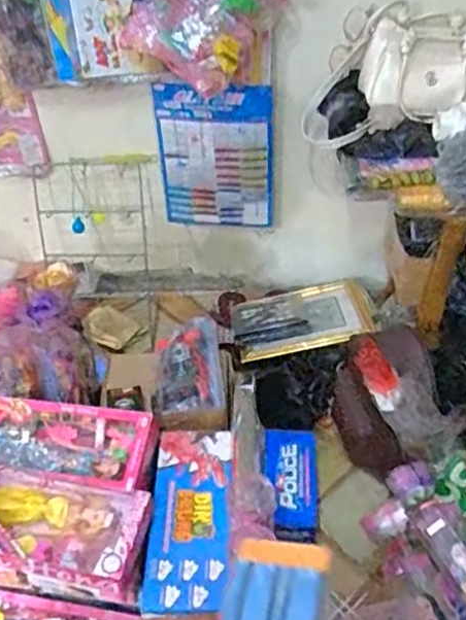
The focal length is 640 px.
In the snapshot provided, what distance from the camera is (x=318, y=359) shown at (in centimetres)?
134.0

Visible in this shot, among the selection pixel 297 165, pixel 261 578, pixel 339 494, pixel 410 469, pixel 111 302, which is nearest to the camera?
pixel 261 578

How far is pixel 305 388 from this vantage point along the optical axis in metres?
1.294

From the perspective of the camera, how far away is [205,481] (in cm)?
105.7

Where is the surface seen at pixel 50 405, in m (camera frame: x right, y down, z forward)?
(-0.319, 0.166, 1.108)

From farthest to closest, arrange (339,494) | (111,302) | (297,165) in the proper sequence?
1. (111,302)
2. (297,165)
3. (339,494)

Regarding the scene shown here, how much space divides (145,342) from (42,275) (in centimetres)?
48.0

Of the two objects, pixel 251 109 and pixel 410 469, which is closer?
pixel 410 469

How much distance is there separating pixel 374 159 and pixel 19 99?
2.439ft

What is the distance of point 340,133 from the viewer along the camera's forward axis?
1180 mm

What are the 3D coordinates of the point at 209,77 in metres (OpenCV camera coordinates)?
(-0.042, -0.422, 1.152)

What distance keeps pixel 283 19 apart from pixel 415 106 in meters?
0.289

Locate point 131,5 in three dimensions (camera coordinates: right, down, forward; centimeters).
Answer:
(-18.2, -54.6, 113.6)

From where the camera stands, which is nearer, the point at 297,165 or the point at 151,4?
the point at 151,4

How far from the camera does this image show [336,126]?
1204mm

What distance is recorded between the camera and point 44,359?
1.101 m

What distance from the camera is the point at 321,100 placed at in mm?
1232

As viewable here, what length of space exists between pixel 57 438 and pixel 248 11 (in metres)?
0.815

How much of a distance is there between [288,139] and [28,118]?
0.560 meters

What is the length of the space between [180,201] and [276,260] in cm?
28.5

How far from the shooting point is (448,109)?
1.125 meters

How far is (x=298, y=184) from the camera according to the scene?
143.1 centimetres

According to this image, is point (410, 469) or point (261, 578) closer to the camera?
point (261, 578)
